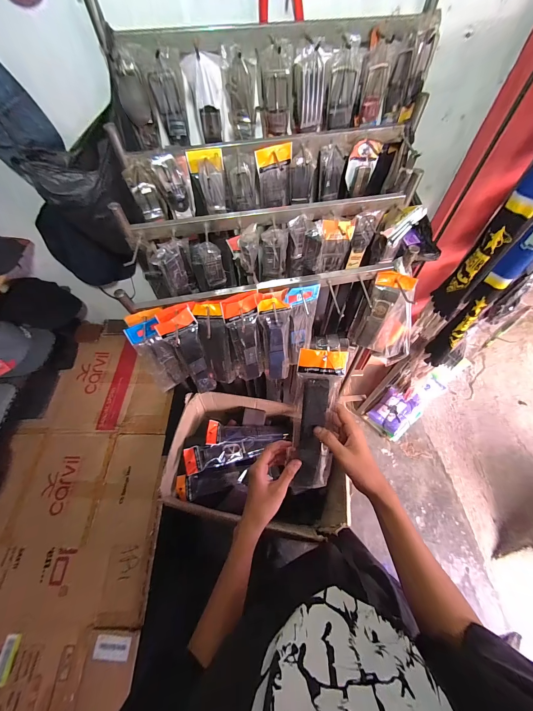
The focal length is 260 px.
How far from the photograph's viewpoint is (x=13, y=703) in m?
0.631

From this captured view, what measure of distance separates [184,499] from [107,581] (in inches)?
10.66

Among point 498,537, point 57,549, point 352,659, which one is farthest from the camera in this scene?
point 498,537

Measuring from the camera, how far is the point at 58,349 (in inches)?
42.16

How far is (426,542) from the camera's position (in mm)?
1296

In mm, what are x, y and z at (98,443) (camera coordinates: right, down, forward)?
(-582, 303, 914)

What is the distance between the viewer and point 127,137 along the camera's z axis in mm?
574

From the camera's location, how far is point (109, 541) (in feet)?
2.556

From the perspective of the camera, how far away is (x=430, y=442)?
5.025ft

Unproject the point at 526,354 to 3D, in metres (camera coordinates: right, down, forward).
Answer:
(1.938, -0.005, 1.967)

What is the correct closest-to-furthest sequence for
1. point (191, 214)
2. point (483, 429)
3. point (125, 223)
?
point (125, 223) → point (191, 214) → point (483, 429)

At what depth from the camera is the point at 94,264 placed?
892 millimetres

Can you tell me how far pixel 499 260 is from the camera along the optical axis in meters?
0.614

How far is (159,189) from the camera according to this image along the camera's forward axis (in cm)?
57.6

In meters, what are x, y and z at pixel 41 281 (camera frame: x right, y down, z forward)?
(-0.836, -0.274, 0.983)

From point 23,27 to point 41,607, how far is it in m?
1.332

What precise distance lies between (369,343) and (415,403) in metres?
0.948

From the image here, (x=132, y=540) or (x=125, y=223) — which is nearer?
(x=125, y=223)

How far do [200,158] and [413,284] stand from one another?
53.0 centimetres

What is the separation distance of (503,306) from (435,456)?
1091 millimetres

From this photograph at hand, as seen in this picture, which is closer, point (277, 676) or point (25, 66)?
point (277, 676)

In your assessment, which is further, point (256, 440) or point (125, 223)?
point (256, 440)

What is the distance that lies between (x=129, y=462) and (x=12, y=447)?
1.263 ft
